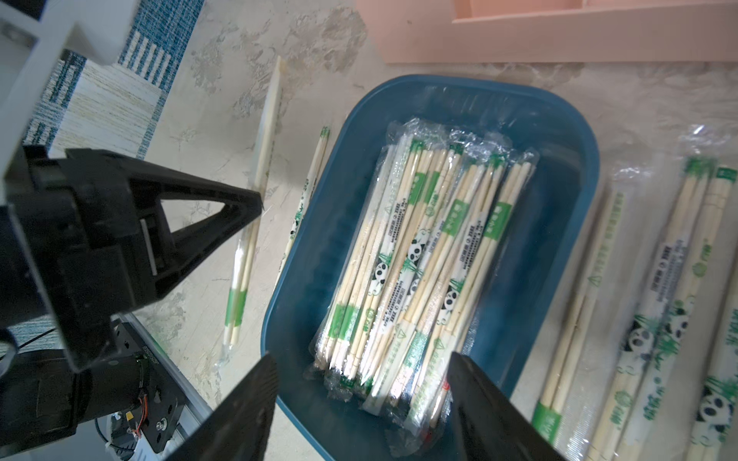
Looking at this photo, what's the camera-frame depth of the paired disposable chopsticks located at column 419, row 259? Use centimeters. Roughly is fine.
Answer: about 22 centimeters
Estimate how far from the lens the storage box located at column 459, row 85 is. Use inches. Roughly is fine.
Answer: about 7 inches
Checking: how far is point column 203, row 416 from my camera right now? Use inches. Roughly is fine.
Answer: about 12 inches
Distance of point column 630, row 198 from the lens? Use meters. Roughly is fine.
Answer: about 0.17 meters
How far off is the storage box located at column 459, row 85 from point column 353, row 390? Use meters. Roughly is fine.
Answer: about 0.23 meters
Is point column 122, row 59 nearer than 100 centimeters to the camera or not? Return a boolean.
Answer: true
